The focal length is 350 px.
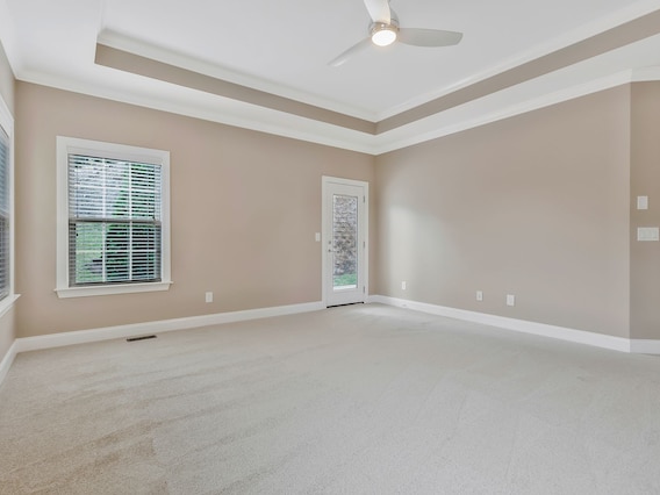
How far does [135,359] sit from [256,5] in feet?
10.4

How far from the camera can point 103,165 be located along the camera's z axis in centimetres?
365

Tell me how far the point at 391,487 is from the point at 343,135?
4681mm

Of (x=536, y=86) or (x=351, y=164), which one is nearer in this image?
(x=536, y=86)

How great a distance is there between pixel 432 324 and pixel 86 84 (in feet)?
15.4

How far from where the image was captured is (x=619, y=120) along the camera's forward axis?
3.52 m

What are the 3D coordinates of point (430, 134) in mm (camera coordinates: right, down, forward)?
(1454, -1650, 5189)

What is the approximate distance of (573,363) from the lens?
315cm

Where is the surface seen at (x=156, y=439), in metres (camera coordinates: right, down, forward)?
(-0.95, 1.05, 1.88)

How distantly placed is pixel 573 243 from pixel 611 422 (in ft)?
7.21

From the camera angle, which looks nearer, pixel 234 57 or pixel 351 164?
pixel 234 57

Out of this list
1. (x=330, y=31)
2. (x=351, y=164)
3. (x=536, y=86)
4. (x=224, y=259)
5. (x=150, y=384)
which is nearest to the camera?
(x=150, y=384)

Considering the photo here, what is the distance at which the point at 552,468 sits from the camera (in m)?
1.70

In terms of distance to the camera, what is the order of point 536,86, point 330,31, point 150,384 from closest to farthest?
point 150,384, point 330,31, point 536,86

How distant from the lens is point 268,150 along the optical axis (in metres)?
4.87

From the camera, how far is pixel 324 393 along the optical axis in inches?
97.3

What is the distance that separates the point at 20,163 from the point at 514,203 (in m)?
5.26

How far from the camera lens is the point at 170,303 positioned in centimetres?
407

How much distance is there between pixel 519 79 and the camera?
3.69 metres

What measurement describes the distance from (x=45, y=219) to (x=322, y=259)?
3442 mm

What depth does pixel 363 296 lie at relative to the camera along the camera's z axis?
19.6ft

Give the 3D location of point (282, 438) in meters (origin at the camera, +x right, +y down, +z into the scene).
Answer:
(-0.26, 1.04, 1.90)

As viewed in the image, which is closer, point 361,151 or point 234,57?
point 234,57
